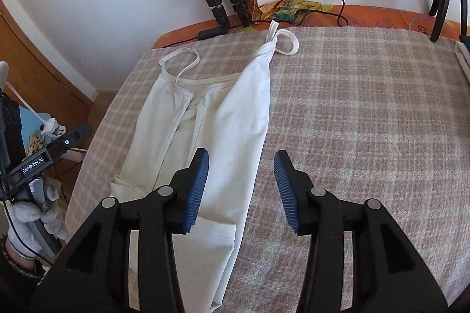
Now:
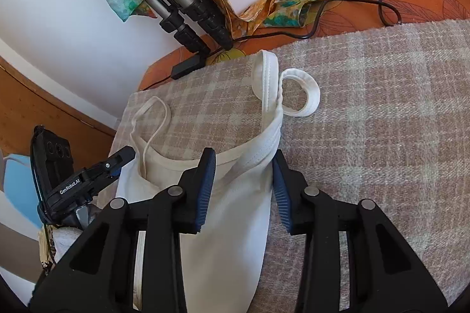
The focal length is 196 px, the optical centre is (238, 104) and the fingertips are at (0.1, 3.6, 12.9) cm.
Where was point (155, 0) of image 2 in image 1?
out of view
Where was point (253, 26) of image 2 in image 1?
[265, 16]
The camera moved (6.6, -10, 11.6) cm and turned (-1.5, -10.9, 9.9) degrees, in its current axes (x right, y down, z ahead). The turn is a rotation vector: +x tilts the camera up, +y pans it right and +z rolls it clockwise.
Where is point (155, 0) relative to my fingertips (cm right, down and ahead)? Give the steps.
Match in image 1: out of view, so can't triangulate
Depth: about 18.9 cm
Right of the camera: about -9.7 cm
Down from the camera: about -12.2 cm
Offset = (right, down, depth) - fingertips = (-9.7, -12.2, 18.9) - (0.1, 3.6, 12.9) = (-9.8, -15.8, 6.0) cm
Between the fingers? no
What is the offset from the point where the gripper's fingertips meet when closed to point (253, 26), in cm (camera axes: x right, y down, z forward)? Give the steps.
Match in image 1: (265, 16)
Lens distortion: small
Without the rotation = (265, 16) rotated by (1.5, 10.9, -9.9) degrees = (288, -1)
Parallax in x = 288 - 253 = 35 px
Pixels from centre = 288 - 238 = 50 px
Depth = (focal length * move right - pixels from centre * move ahead) / parallax = (196 * 6.6 - 50 * 11.6) / 35 = (1293.6 - 580) / 35 = 713.6 / 35 = 20.4 cm
Right of the camera: about 1.7 cm
Down from the camera: about -8.7 cm
Offset = (right, down, depth) - fingertips = (1.7, -8.7, 20.4) - (0.1, 3.6, 12.9) = (1.6, -12.3, 7.5) cm
Between the fingers? no
